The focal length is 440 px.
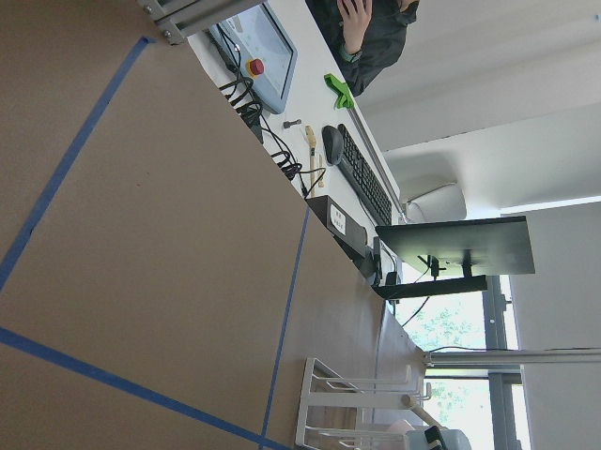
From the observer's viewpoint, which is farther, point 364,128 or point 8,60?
point 364,128

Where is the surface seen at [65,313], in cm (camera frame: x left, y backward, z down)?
(19.9, -36.9, 7.3)

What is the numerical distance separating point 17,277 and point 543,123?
2.26 m

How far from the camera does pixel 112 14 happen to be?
0.46 metres

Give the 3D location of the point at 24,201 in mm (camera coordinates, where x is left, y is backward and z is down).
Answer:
(223, -353, -21)

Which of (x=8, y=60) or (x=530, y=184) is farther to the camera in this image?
(x=530, y=184)

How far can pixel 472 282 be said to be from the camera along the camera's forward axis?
44.03 inches

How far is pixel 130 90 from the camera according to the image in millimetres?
468

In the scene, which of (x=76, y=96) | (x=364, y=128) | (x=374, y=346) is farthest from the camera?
(x=364, y=128)

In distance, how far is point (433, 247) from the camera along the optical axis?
1072mm

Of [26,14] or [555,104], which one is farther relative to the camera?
[555,104]

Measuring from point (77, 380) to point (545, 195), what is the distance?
266.4 centimetres

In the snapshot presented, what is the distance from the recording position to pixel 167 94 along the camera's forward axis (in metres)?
0.52

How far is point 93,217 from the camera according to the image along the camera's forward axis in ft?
1.33

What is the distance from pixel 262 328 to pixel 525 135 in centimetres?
200.3

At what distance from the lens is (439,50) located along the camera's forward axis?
8.022 feet

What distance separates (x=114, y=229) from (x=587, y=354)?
3.920ft

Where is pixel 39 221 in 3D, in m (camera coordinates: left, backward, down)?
(0.217, -0.362, -0.005)

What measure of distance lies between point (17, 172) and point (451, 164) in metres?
2.31

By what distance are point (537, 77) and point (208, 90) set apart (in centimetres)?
209.6

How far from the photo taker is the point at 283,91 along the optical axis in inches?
36.77

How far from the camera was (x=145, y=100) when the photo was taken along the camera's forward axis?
0.48 metres

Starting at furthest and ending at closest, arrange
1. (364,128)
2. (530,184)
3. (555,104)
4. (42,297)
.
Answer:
(530,184) > (555,104) > (364,128) > (42,297)
